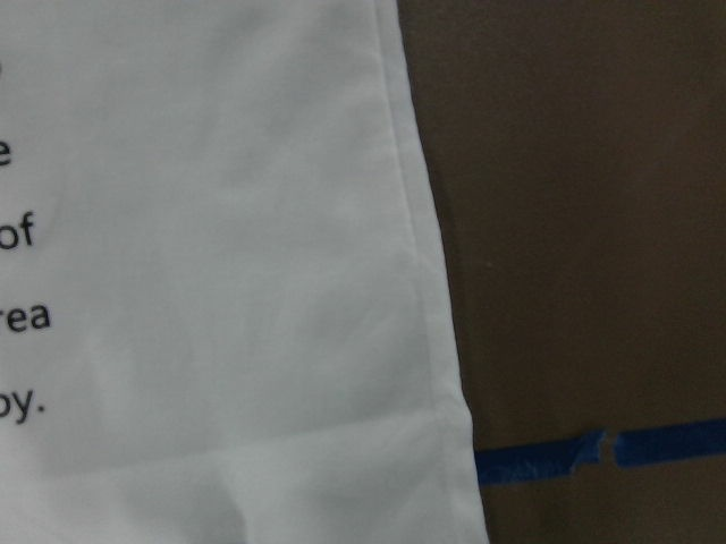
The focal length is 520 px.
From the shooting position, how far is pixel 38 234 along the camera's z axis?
0.436ft

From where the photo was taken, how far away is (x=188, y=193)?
0.134 meters

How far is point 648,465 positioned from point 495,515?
42 mm

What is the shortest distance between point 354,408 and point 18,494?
0.090 metres

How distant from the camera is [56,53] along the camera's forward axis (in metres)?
0.131

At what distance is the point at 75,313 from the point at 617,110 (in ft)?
0.486

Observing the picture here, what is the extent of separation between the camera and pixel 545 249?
0.447 feet

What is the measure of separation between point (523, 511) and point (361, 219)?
0.288 ft

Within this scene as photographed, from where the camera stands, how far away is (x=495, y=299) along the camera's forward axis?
0.137 metres

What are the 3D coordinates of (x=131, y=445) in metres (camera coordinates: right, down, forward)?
(-0.060, 0.045, 0.135)

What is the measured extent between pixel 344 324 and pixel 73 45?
9.8cm

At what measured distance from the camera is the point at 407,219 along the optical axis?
13.5 cm

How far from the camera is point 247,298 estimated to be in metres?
0.134

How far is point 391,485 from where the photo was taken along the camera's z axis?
0.136 metres

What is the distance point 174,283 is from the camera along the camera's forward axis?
0.134 metres

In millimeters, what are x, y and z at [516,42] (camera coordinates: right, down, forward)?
(39, -58, 134)

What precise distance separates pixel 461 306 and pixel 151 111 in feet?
0.307

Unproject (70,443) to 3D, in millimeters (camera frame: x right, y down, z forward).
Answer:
(-76, 45, 135)
